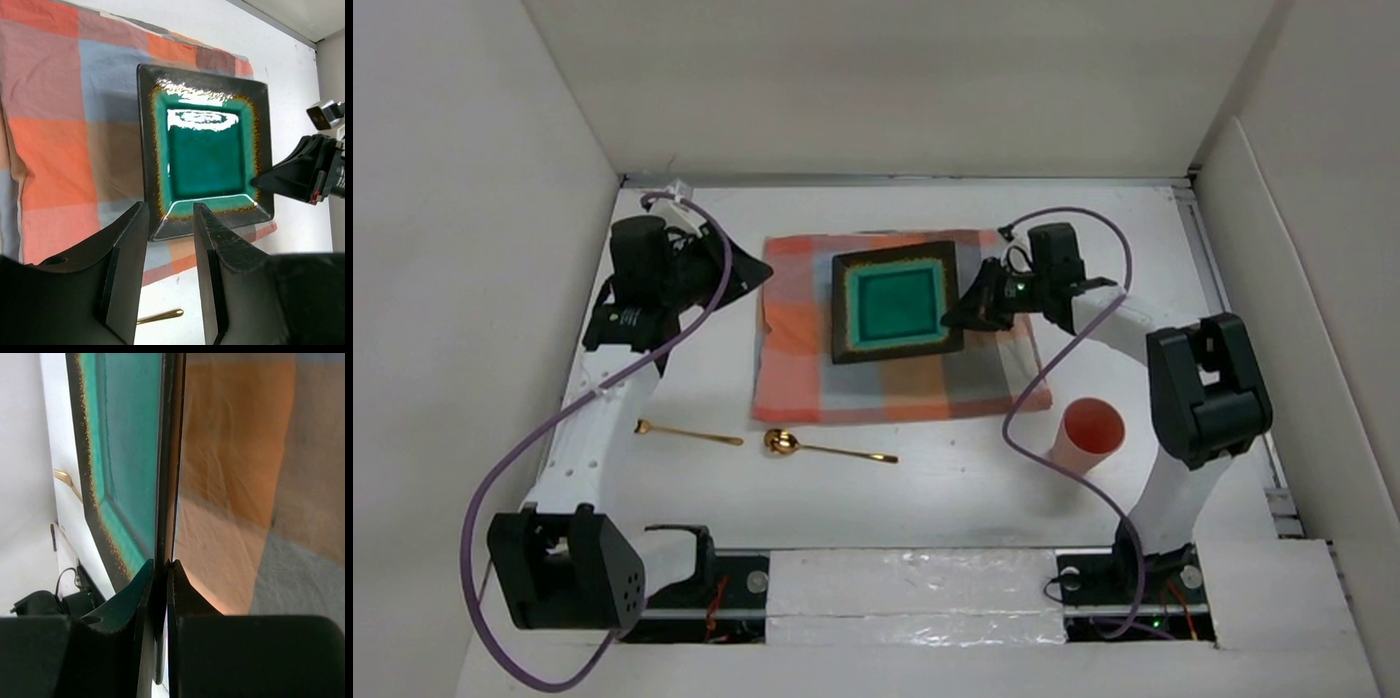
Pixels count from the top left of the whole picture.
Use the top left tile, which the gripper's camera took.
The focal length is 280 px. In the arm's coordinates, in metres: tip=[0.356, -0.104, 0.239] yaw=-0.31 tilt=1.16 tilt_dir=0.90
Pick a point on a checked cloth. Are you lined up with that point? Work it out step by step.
Checked cloth: at (56, 129)
Spot straight below the gripper: (56, 212)
Gap right in the image ~ -0.006 m
Gap up in the image ~ 0.095 m
Image right, in the arm's axes = (cos(yaw), sin(yaw)) = (cos(-0.31), sin(-0.31)) = (0.952, -0.305)
Image up, in the arm's axes = (-sin(yaw), cos(yaw)) = (0.305, 0.952)
Move = gap right * image right + gap up * image up = -0.006 * (0.952, -0.305) + 0.095 * (0.305, 0.952) = (0.023, 0.092) m
Target = tip + move = (0.356, -0.104) + (0.023, 0.092) = (0.379, -0.012) m
Length of the move = sqrt(0.023**2 + 0.092**2) = 0.095 m
Lined up (within 0.02 m)? 0.095 >= 0.02, so no
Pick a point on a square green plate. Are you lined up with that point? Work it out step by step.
Square green plate: at (203, 154)
Spot straight below the gripper: (56, 212)
Gap right in the image ~ 0.162 m
Gap up in the image ~ 0.075 m
Image right, in the arm's axes = (cos(yaw), sin(yaw)) = (cos(-0.31), sin(-0.31)) = (0.952, -0.305)
Image up, in the arm's axes = (-sin(yaw), cos(yaw)) = (0.305, 0.952)
Move = gap right * image right + gap up * image up = 0.162 * (0.952, -0.305) + 0.075 * (0.305, 0.952) = (0.177, 0.022) m
Target = tip + move = (0.356, -0.104) + (0.177, 0.022) = (0.533, -0.082) m
Length of the move = sqrt(0.177**2 + 0.022**2) = 0.178 m
Lined up (within 0.02 m)? 0.178 >= 0.02, so no
